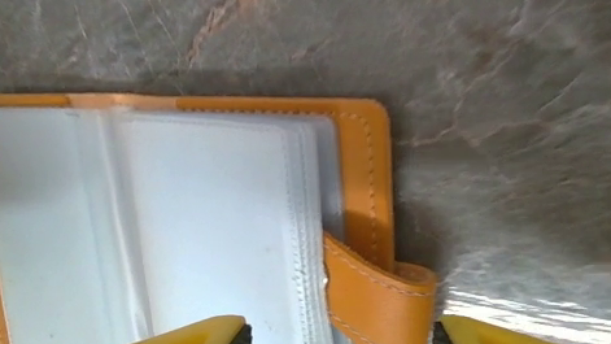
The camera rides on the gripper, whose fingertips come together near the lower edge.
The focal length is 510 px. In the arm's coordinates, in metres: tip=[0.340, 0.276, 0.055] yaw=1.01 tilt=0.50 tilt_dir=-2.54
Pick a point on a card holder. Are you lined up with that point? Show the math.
Card holder: at (179, 242)
Spot straight below the gripper: (383, 285)
Error right in the image ≈ -0.059 m
Error up in the image ≈ -0.002 m
Image right, in the arm's axes = (cos(yaw), sin(yaw)) = (cos(1.01), sin(1.01)) = (0.532, 0.847)
Image up, in the arm's axes = (-sin(yaw), cos(yaw)) = (-0.847, 0.532)
Move = error right · image right + error up · image up = -0.059 · (0.532, 0.847) + (-0.002) · (-0.847, 0.532) = (-0.030, -0.051) m
New position = tip + move = (0.340, 0.276) + (-0.030, -0.051) = (0.310, 0.225) m
Distance to move = √((-0.030)² + (-0.051)²) = 0.059 m
Lined up (within 0.02 m)? 0.059 ≥ 0.02, so no
